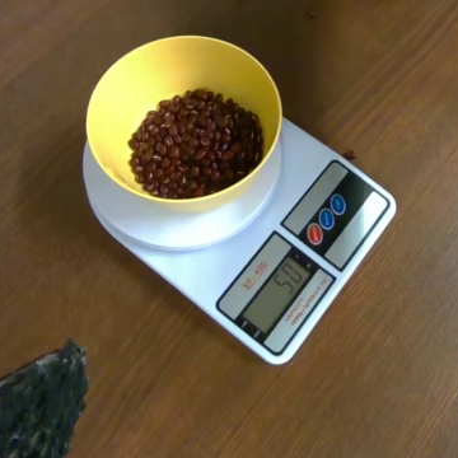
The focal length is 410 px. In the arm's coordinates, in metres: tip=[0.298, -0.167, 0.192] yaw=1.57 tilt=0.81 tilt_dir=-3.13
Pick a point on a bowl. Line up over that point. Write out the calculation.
Bowl: pixel (178, 64)
Where the gripper would land: (284, 378)
Error right in the image ≈ -0.074 m
Error up in the image ≈ 0.205 m
Image right, in the arm's axes = (cos(yaw), sin(yaw)) = (cos(1.57), sin(1.57)) = (0.001, 1.000)
Image up, in the arm's axes = (-sin(yaw), cos(yaw)) = (-1.000, 0.001)
Move = error right · image right + error up · image up = -0.074 · (0.001, 1.000) + 0.205 · (-1.000, 0.001) = (-0.205, -0.074) m
New position = tip + move = (0.298, -0.167) + (-0.205, -0.074) = (0.093, -0.241) m
Distance to move = √((-0.205)² + (-0.074)²) = 0.218 m
Lined up before the move (within 0.02 m)? 0.218 ≥ 0.02, so no
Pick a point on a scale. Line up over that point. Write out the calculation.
Scale: pixel (261, 256)
Where the gripper would land: (284, 378)
Error right in the image ≈ -0.017 m
Error up in the image ≈ 0.081 m
Image right, in the arm's axes = (cos(yaw), sin(yaw)) = (cos(1.57), sin(1.57)) = (0.001, 1.000)
Image up, in the arm's axes = (-sin(yaw), cos(yaw)) = (-1.000, 0.001)
Move = error right · image right + error up · image up = -0.017 · (0.001, 1.000) + 0.081 · (-1.000, 0.001) = (-0.081, -0.017) m
New position = tip + move = (0.298, -0.167) + (-0.081, -0.017) = (0.217, -0.184) m
Distance to move = √((-0.081)² + (-0.017)²) = 0.083 m
Lined up before the move (within 0.02 m)? 0.083 ≥ 0.02, so no
